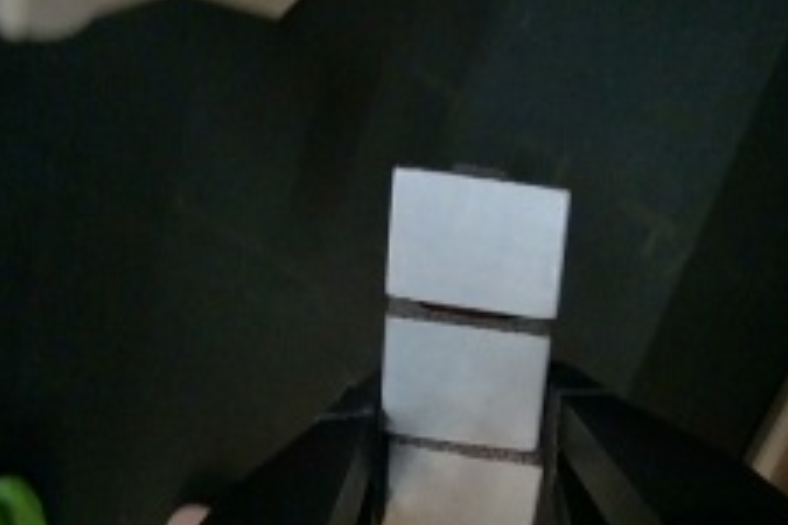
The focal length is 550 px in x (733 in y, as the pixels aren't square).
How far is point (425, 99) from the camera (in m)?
0.20
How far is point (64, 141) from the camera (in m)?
0.22
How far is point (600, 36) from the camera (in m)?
0.18
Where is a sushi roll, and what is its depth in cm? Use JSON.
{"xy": [471, 274], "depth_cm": 11.0}
